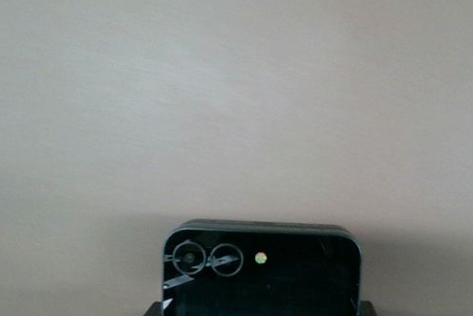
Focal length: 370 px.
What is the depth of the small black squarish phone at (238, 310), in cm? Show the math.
Real span ≈ 6.9 cm
Edge pixels: (162, 310), (357, 312)
Span in pixels = √((357 − 162)² + (312 − 310)²) = 195 px
Depth = focal length × real span / span in pixels = 370 × 6.9 / 195 = 13.1 cm
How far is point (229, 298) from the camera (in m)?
0.130
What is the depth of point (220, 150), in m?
0.191
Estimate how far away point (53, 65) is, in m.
0.185
